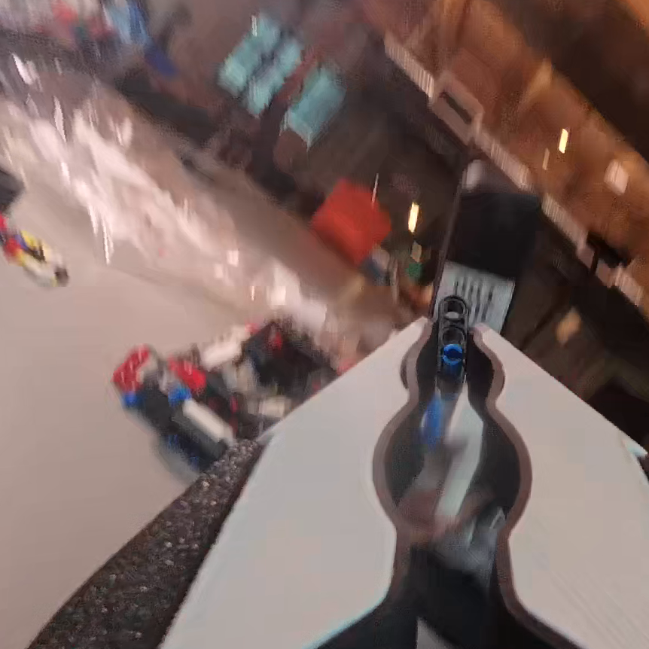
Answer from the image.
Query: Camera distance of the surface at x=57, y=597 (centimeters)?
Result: 21.9cm.
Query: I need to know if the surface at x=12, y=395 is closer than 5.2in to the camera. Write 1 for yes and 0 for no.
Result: 0
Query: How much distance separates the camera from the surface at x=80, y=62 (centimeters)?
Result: 71.6cm.
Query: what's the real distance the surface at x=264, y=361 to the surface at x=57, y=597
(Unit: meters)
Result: 0.230m.
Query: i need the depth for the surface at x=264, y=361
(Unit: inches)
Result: 17.1in.
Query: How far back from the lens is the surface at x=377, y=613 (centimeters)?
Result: 6.7cm.
